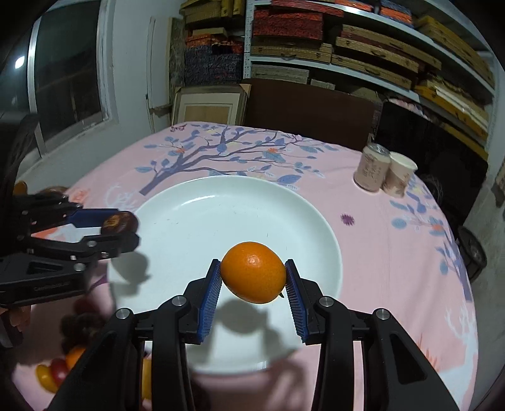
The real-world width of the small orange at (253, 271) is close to 0.038 m.
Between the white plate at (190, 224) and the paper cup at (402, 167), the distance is 0.406 m.
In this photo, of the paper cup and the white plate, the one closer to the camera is the white plate.
